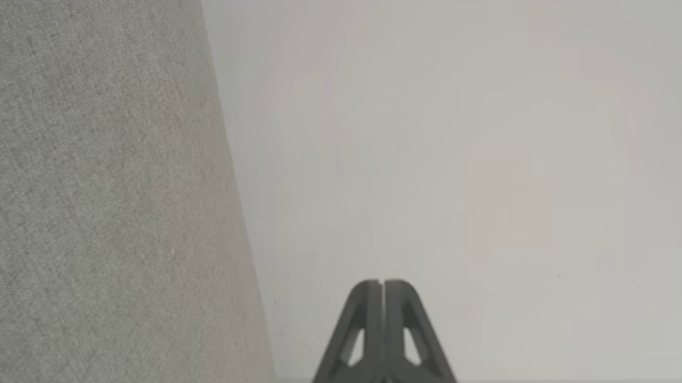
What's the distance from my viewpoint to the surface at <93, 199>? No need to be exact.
Approx. 22 centimeters
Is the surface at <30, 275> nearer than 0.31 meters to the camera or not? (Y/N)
Y
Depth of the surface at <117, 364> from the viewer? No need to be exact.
Approx. 24 centimeters
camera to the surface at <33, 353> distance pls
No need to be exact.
Approx. 19 centimeters
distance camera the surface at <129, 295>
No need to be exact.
Approx. 25 centimeters
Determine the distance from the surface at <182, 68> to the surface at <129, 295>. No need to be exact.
Approx. 13 centimeters
